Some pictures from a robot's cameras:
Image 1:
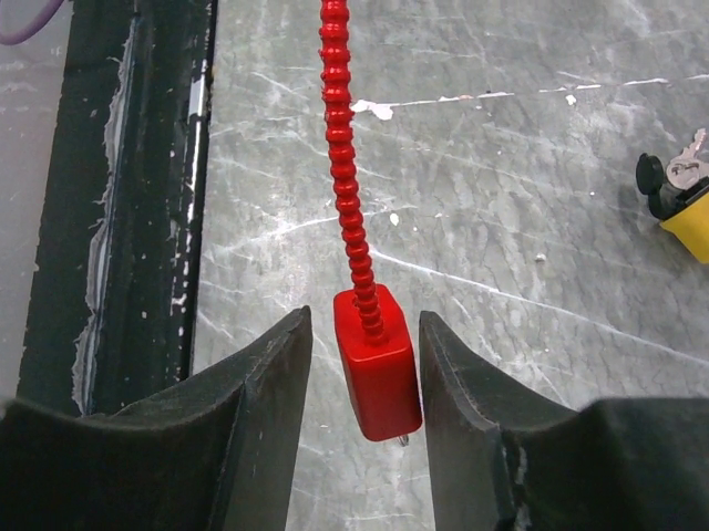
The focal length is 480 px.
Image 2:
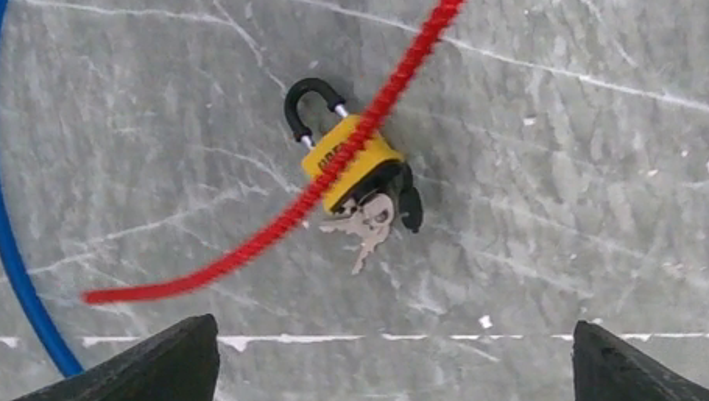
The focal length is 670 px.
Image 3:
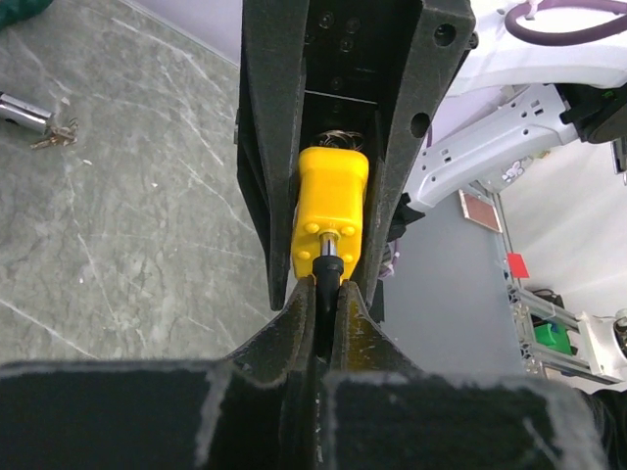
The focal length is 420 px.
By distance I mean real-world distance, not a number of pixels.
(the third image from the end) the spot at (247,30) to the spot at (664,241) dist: 33 centimeters
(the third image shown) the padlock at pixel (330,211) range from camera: 15 centimeters
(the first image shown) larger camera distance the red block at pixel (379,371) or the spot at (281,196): the spot at (281,196)
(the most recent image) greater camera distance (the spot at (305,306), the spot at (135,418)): the spot at (305,306)
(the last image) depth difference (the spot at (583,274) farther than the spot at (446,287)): 125 centimeters
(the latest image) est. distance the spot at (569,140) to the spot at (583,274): 194 centimeters
